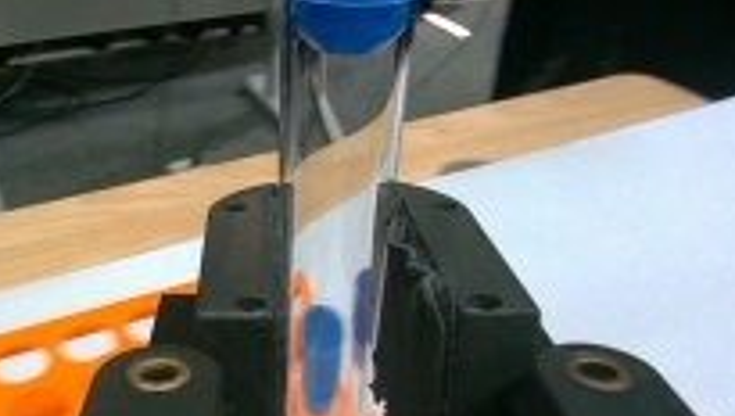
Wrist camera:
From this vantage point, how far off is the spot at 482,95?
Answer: 2085mm from the camera.
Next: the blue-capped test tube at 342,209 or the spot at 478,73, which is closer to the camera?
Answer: The blue-capped test tube at 342,209, it seems.
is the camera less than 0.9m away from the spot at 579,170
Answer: yep
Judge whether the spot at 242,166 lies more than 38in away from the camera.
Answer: nope
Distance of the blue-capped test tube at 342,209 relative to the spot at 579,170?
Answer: I get 432mm.
